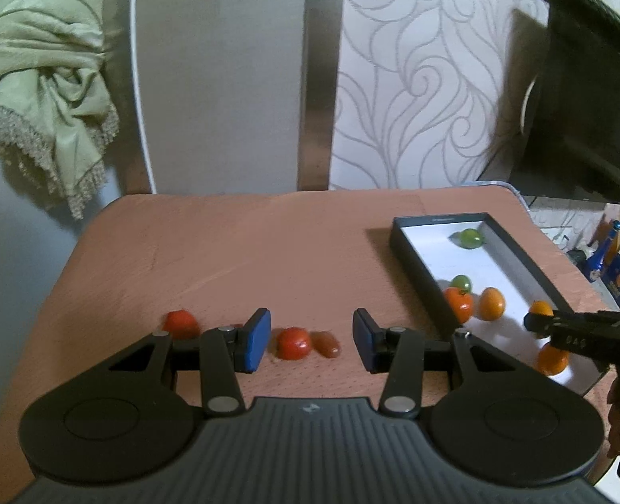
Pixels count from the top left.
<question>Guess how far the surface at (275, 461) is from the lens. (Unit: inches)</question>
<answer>~1.8 in</answer>
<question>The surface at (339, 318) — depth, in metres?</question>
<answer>~0.295 m</answer>
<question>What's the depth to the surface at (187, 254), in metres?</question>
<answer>~0.357 m</answer>
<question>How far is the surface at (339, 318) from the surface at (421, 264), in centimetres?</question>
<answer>~10.7 cm</answer>
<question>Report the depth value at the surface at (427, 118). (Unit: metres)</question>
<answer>~0.548 m</answer>
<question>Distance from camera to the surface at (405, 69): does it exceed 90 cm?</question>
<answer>No</answer>
